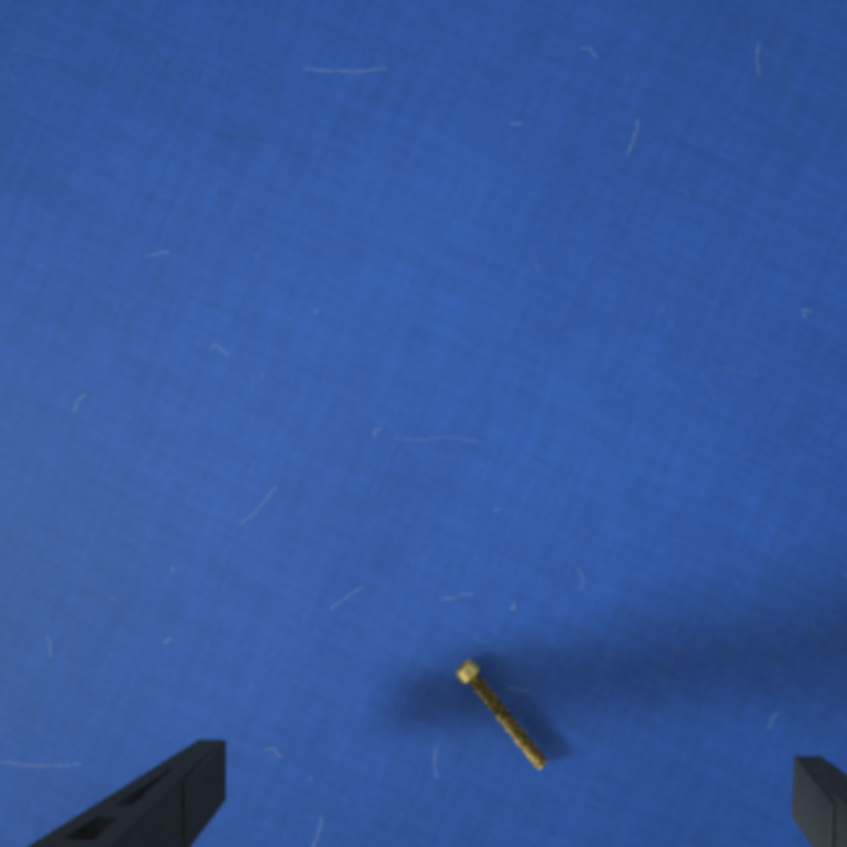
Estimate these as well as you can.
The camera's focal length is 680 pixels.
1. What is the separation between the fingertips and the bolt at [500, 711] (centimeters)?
roughly 1.6 centimeters
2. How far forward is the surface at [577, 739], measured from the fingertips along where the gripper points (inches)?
Estimated 0.7 inches.
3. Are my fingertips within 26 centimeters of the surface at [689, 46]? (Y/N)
Y
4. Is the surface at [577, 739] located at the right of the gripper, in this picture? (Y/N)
Y
